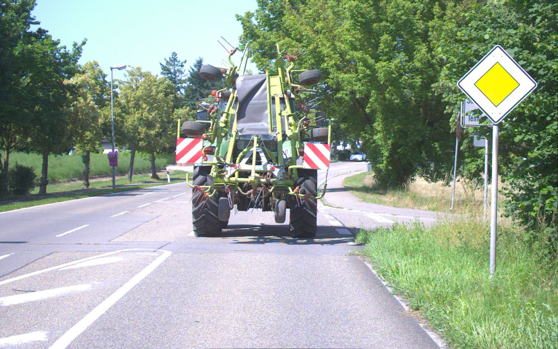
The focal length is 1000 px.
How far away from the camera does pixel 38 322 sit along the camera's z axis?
9.11 meters

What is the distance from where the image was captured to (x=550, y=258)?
1165 centimetres

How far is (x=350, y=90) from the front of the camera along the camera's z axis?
4760 centimetres

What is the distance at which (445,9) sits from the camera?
135 ft

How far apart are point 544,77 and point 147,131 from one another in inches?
2523

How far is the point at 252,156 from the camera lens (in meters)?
17.2

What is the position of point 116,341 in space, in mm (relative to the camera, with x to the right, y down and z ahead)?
(-1319, 1390, 8205)

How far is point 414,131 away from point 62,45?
16.7m

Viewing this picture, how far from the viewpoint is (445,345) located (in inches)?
320

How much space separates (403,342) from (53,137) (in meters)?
47.0

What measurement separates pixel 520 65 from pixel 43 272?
6.61 meters

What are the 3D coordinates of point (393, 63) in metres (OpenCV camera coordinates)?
(4.60, -4.20, 39.31)

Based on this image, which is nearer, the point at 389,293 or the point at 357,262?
the point at 389,293

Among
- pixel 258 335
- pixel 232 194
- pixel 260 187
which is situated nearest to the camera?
pixel 258 335

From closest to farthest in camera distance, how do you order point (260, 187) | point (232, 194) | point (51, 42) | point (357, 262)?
point (357, 262), point (232, 194), point (260, 187), point (51, 42)

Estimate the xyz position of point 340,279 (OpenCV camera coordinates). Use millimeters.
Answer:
(784, 1335, 12294)

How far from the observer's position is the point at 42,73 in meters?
44.0

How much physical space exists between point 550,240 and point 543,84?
75.1 inches

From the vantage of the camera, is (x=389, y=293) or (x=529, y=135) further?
(x=529, y=135)

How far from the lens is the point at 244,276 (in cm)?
1250

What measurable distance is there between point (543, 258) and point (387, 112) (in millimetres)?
32088

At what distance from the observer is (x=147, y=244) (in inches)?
674

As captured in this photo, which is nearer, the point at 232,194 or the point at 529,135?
the point at 529,135
